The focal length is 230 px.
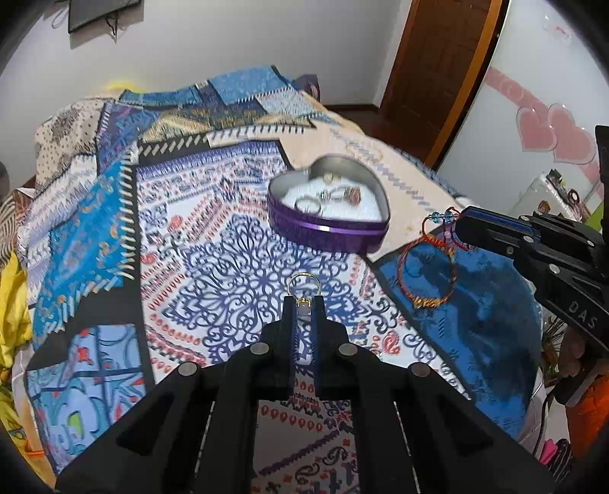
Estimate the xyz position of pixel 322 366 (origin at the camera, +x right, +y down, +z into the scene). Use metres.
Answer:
(0.006, 0.042, 0.072)

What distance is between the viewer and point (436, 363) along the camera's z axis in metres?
0.124

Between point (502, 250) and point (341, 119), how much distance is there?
0.550m

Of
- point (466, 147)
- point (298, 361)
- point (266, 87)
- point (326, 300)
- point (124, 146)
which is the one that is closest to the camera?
point (298, 361)

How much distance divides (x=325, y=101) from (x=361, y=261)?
1851 mm

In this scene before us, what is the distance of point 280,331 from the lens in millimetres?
90

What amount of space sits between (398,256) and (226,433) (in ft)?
0.565

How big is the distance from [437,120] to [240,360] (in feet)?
6.442

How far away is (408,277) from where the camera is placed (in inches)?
6.63

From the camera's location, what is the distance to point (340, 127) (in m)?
0.337

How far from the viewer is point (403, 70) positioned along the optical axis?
4.695 ft

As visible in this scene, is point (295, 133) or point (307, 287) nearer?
point (307, 287)

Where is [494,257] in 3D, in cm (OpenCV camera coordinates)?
(19.1, 1.2, 17.9)

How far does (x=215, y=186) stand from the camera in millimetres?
204

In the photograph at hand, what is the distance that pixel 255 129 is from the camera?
10.17 inches

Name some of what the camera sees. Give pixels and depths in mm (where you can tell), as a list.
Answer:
- thin ring (303, 283)
- purple heart-shaped tin (327, 227): 165 mm
- wooden door (437, 68): 1168 mm

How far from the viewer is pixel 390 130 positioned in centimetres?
177.3

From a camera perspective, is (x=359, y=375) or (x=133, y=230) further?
(x=133, y=230)
